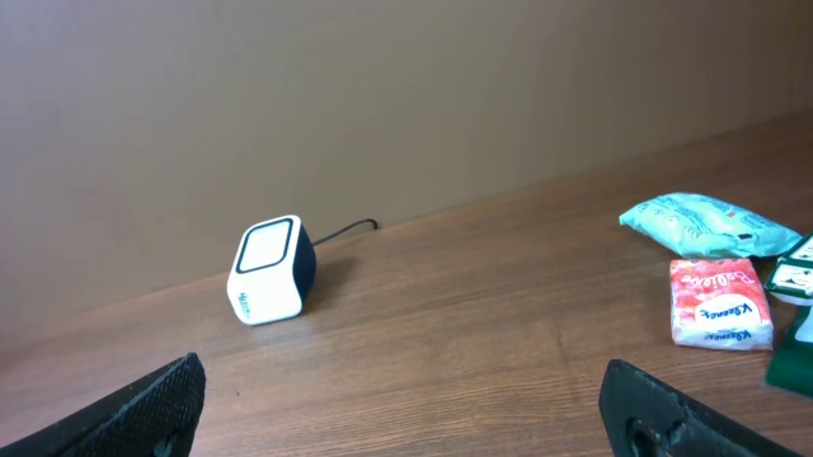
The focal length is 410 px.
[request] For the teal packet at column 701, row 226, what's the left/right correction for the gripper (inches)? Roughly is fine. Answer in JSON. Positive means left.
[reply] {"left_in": -10}
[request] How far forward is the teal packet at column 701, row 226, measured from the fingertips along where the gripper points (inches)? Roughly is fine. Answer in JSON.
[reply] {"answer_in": 10}
